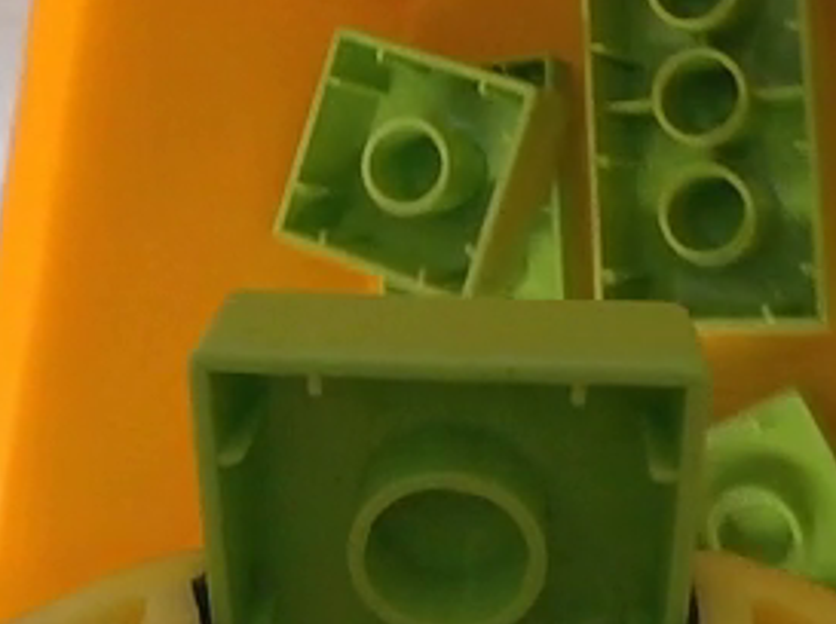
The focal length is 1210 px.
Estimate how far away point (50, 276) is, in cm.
14.6
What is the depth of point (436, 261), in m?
0.169
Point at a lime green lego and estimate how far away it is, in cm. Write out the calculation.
Pixel: (454, 487)
Edges: (212, 590), (687, 590)
Apparent size = 687 - 212 = 475 px
Actual size: about 3.1 cm
Depth = focal length * actual size / apparent size = 1210 * 3.1 / 475 = 7.9 cm
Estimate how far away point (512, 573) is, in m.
0.081
